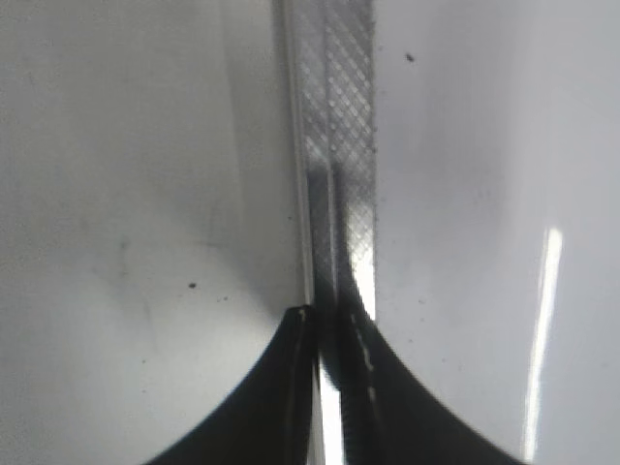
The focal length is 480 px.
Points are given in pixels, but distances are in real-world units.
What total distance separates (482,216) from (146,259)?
0.083 m

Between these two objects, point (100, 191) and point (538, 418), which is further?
point (538, 418)

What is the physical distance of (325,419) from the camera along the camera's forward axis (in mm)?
128

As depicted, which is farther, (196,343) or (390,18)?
(196,343)

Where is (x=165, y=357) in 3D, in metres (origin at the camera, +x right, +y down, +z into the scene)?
(-0.038, 0.037, 0.124)

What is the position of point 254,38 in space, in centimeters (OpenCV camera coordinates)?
(-1.2, -3.7, 10.0)

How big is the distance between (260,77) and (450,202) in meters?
0.054

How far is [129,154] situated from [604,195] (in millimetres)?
117

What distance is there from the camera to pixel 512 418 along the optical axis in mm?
146

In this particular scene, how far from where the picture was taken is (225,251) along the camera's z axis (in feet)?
0.377

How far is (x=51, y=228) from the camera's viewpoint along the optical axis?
4.29 inches

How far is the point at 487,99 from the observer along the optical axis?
10.9 cm

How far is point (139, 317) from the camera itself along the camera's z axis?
11.9 centimetres

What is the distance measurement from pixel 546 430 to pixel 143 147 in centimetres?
14.4

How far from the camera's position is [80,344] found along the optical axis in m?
0.119

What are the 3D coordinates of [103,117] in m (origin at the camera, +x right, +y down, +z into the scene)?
(-0.044, -0.021, 0.103)

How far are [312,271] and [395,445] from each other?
53mm

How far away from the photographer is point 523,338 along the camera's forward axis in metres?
0.135

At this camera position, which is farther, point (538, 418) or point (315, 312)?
point (538, 418)

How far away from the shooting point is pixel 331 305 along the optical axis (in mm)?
117

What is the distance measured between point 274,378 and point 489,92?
7.7 centimetres
